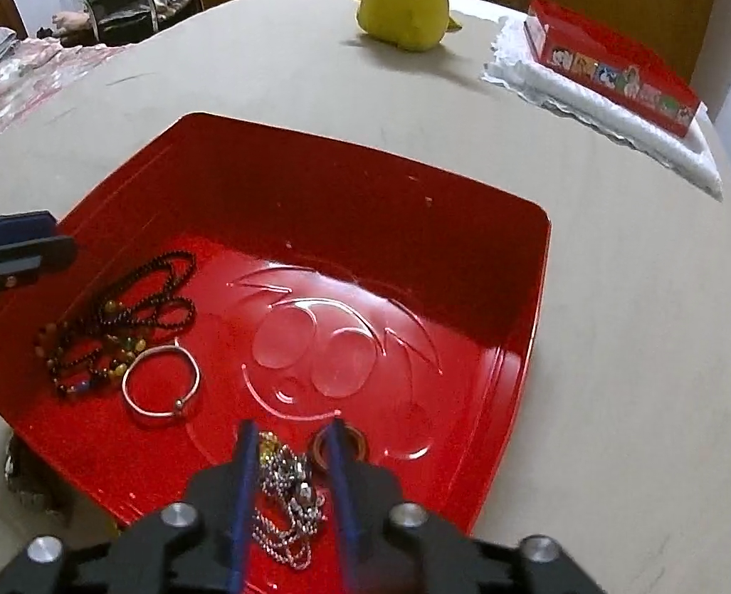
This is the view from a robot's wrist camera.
Could you work out the distance between the surface at (411, 520) and the surface at (401, 142) (inches)?
13.8 inches.
Say how far the surface at (258, 550) is from the surface at (51, 53). Measure in inches.
91.7 inches.
is the surface at (51, 53) more distant from the lens than the surface at (202, 191)
(yes/no)
Yes.
distance from the surface at (179, 554) to the surface at (202, 191) (inches)?
11.2 inches.
I need to know: is the surface at (179, 554) over 4 inches from the camera? (yes/no)
No.
